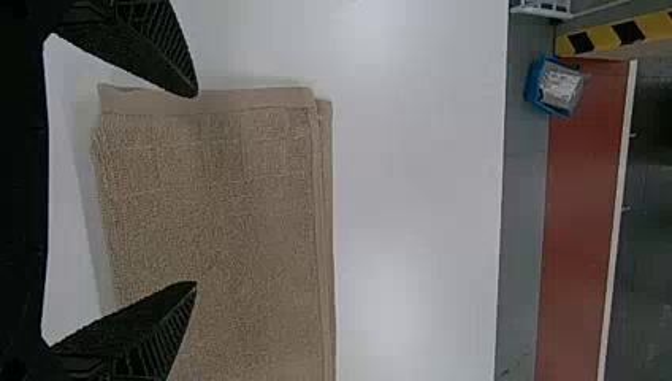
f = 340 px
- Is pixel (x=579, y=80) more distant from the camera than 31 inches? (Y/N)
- Y
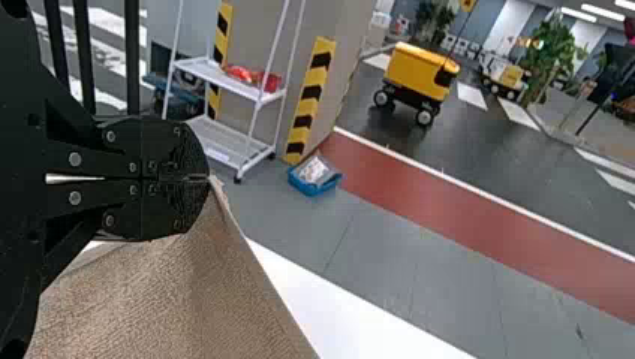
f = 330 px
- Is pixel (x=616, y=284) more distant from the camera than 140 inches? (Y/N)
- N
